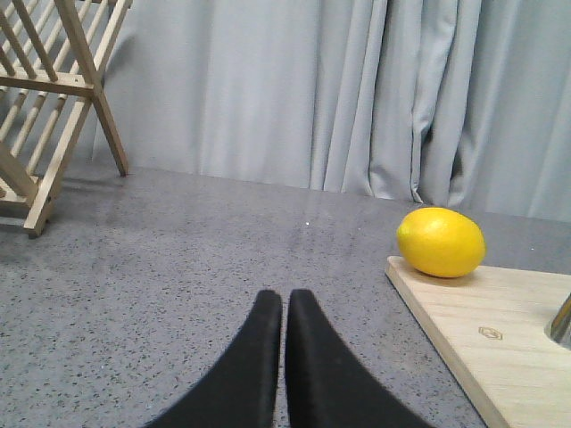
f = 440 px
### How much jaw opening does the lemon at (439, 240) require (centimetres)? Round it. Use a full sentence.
The lemon at (439, 240) is approximately 8 centimetres in width.

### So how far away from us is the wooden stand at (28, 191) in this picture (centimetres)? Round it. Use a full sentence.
From where the picture was taken, the wooden stand at (28, 191) is about 43 centimetres away.

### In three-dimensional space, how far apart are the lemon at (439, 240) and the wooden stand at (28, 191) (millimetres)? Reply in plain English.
Straight-line distance, the lemon at (439, 240) to the wooden stand at (28, 191): 388 millimetres.

